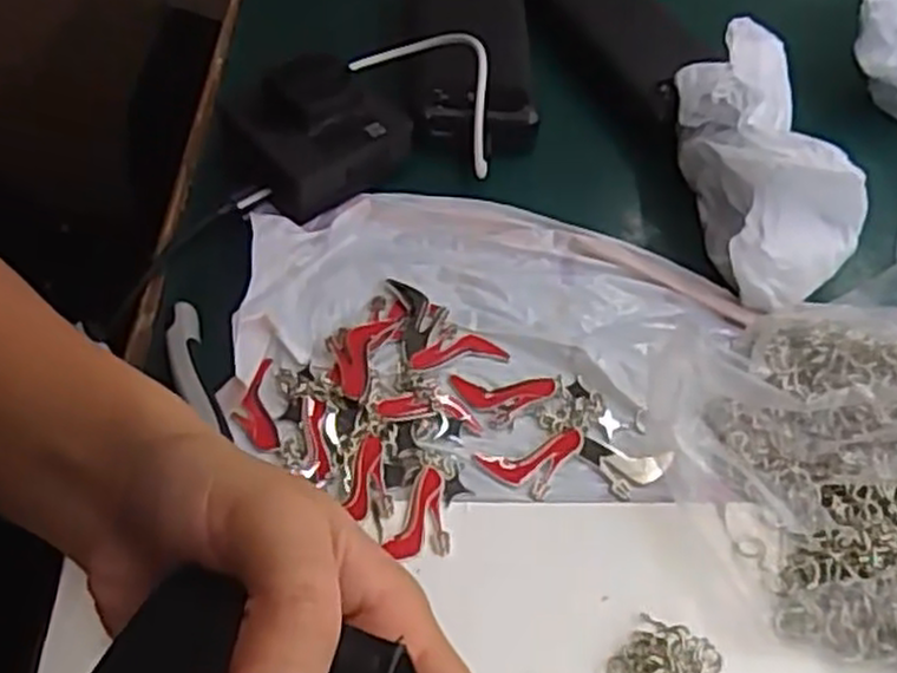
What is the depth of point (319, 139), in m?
0.42
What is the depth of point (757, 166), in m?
0.40
